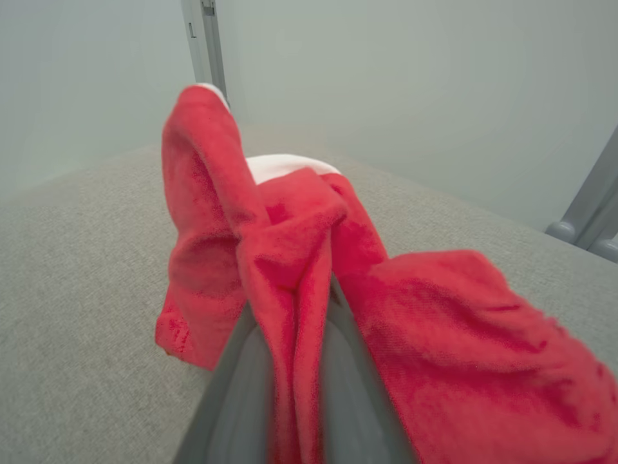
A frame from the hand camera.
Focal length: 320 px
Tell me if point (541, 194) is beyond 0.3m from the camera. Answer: Yes.
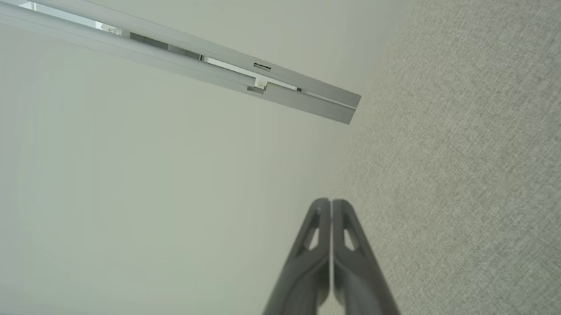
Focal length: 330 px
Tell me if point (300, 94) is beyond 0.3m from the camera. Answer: Yes.
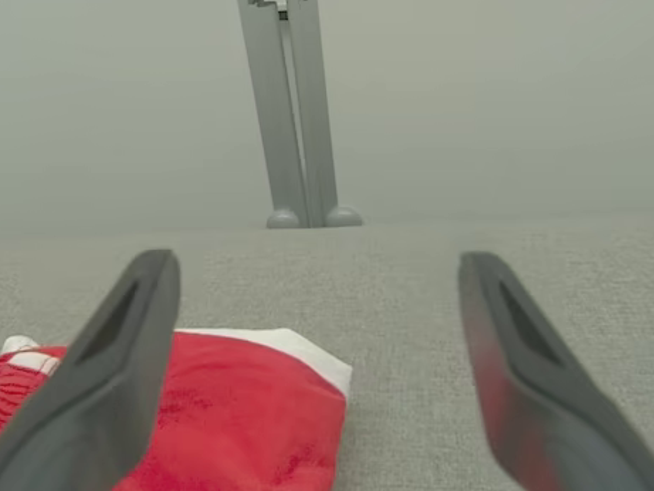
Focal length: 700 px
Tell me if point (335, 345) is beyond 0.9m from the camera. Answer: No.
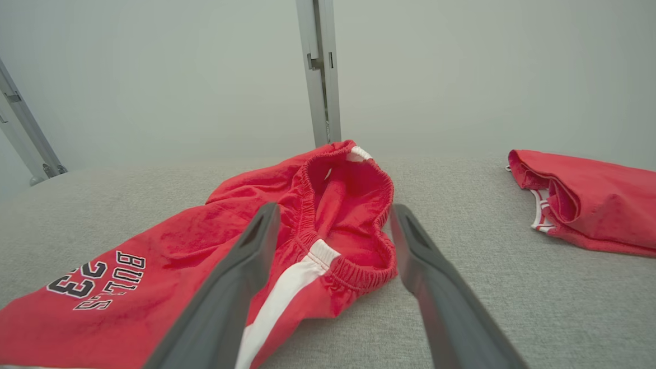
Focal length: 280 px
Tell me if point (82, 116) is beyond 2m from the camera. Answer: No.
